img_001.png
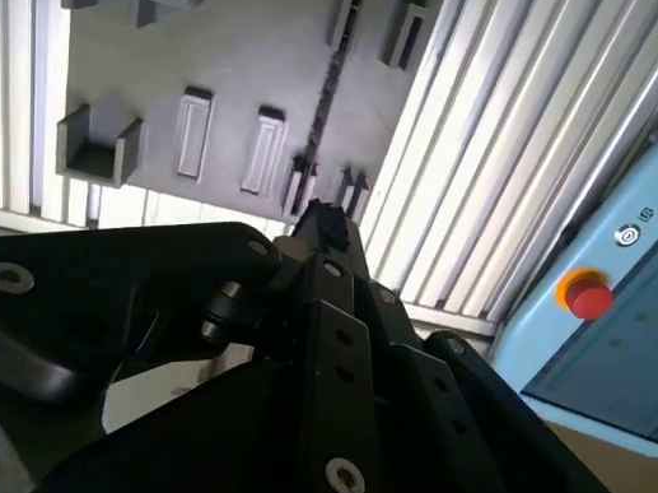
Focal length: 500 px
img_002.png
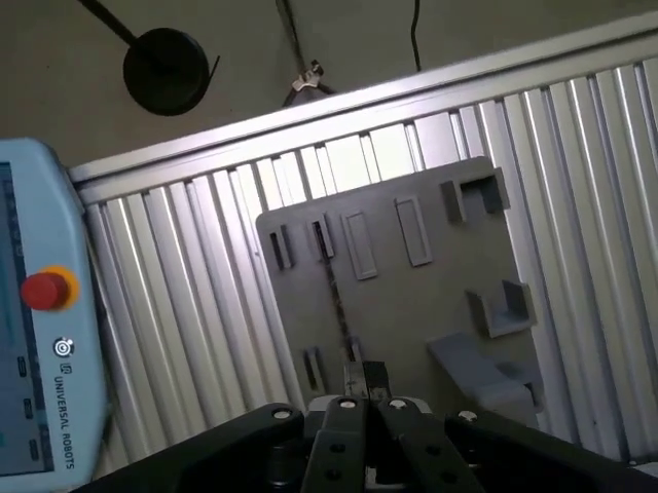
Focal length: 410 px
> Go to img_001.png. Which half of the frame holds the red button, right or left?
right
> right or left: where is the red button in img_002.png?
left
